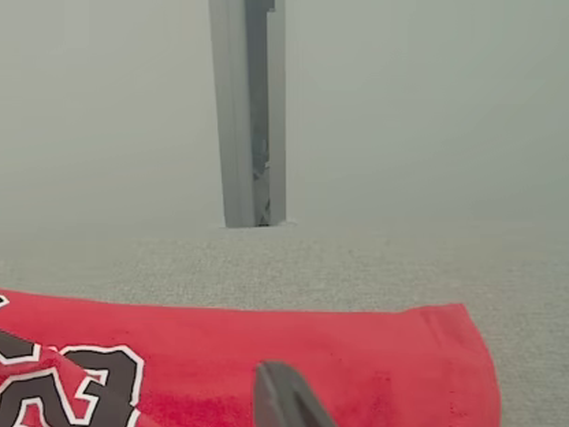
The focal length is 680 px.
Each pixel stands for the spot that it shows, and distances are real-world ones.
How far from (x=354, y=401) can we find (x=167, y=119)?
55.2 centimetres

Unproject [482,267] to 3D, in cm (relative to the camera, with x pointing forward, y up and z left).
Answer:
(39.8, -3.1, -10.2)

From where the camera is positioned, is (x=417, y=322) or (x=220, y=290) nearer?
(x=417, y=322)

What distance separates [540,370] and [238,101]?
20.05 inches

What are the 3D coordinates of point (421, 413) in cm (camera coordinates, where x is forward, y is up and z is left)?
(23.9, -6.8, -4.6)

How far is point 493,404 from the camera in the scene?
0.248m

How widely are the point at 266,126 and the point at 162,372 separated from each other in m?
0.504

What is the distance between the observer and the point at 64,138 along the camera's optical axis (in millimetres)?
762

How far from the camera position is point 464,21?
2.355ft

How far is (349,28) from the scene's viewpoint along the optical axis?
0.724m

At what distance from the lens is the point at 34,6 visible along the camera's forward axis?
0.711 m

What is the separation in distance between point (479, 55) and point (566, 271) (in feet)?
1.254

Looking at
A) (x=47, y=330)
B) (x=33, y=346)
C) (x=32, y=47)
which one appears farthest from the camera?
(x=32, y=47)

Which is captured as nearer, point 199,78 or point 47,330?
point 47,330

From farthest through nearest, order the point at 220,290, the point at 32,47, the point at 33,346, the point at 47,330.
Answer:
the point at 32,47 > the point at 220,290 > the point at 47,330 > the point at 33,346

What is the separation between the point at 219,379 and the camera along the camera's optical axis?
0.278m

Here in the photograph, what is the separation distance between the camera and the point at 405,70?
0.736m

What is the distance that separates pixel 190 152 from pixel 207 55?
0.102 meters

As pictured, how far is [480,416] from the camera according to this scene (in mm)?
241

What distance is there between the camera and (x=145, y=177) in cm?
77.7

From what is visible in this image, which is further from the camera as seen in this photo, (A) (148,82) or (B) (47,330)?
(A) (148,82)

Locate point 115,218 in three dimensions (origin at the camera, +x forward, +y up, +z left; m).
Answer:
(0.795, -0.003, 0.198)

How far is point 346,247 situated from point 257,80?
35.2 cm
